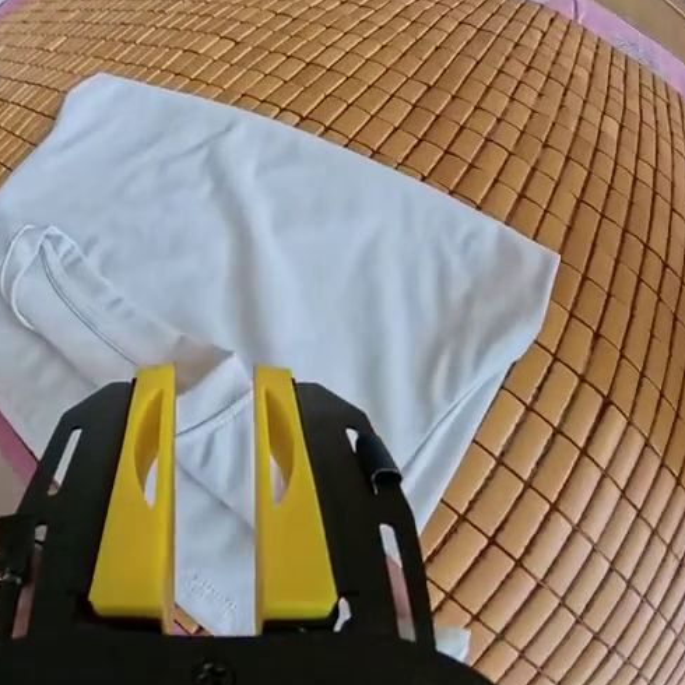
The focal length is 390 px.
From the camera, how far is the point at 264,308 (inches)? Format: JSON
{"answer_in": 9.0}
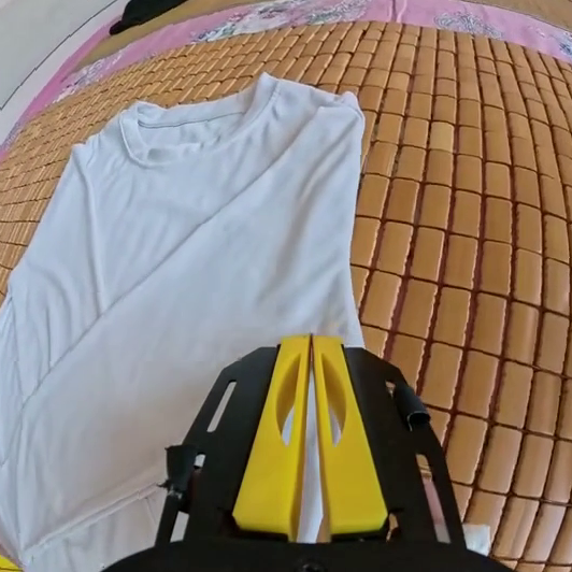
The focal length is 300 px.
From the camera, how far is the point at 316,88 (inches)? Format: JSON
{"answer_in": 10.3}
